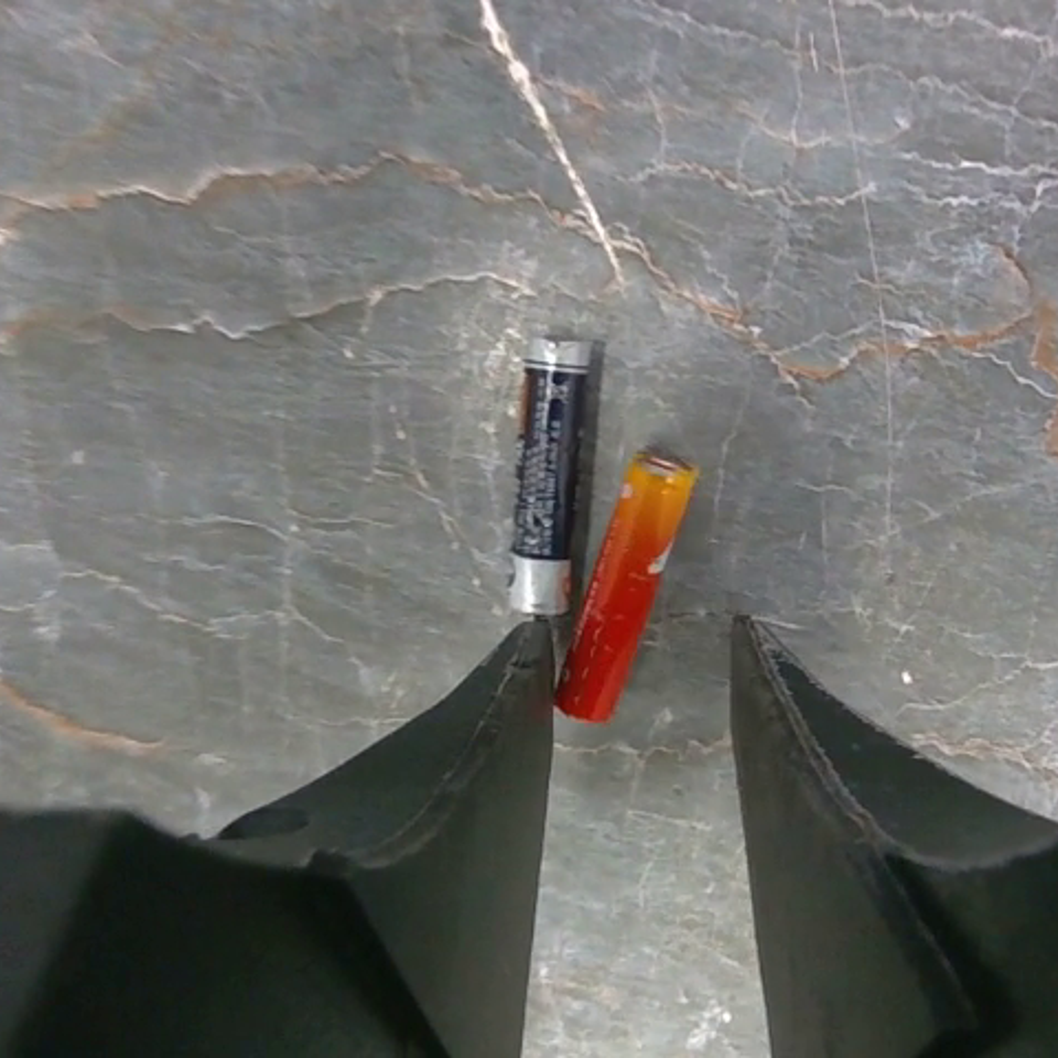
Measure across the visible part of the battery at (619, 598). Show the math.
Real size ~ 4.4 cm
Edges: (580, 717), (666, 457)
Size in pixels = sqrt((666 - 580)**2 + (717 - 457)**2) = 274 px
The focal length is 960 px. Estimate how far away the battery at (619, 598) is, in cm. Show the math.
Depth = focal length * real size / size in pixels = 960 * 4.4 / 274 = 15.4 cm
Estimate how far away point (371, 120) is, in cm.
14.4
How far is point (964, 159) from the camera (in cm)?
13.7
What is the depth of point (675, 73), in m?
0.138
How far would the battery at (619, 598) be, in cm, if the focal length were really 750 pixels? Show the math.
Depth = focal length * real size / size in pixels = 750 * 4.4 / 274 = 12.0 cm
